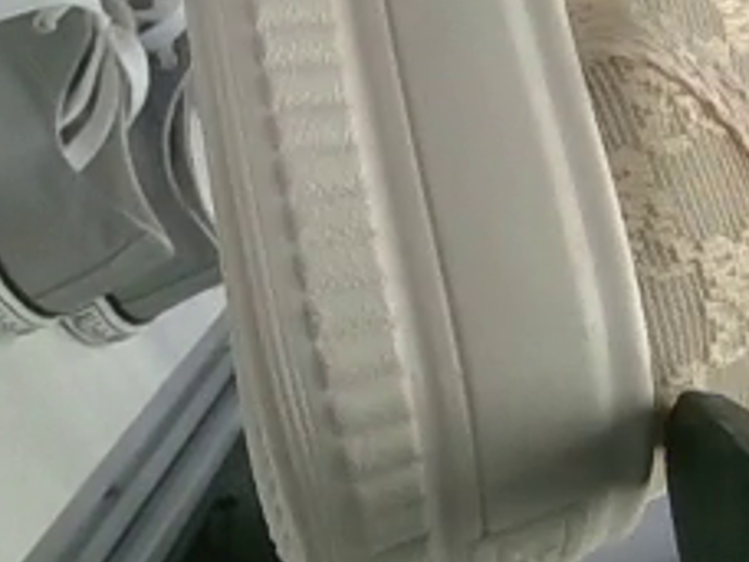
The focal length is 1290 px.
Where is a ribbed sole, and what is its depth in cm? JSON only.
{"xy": [445, 379], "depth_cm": 13.7}
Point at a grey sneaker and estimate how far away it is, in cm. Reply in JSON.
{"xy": [8, 57], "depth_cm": 48.3}
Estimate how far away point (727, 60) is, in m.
0.17
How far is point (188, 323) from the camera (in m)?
0.65
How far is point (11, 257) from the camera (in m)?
0.47
